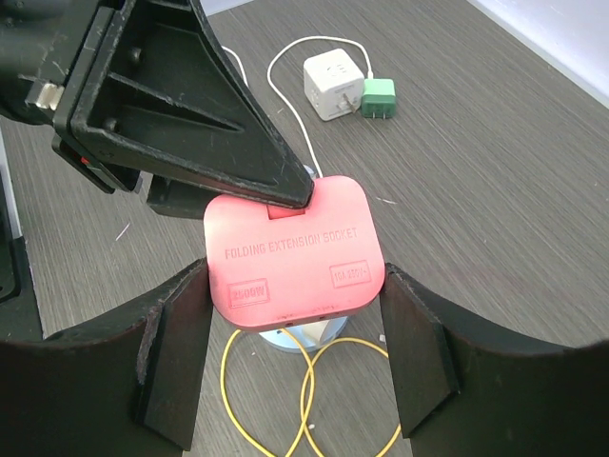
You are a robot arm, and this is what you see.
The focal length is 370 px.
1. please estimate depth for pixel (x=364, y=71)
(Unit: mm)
516
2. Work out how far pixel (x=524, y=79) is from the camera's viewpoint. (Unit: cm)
50.3
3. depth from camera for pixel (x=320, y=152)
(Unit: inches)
17.8
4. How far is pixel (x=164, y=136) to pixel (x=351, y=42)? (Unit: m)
0.487
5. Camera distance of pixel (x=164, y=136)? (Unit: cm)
13.7
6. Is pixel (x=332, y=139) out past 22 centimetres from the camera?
Yes.
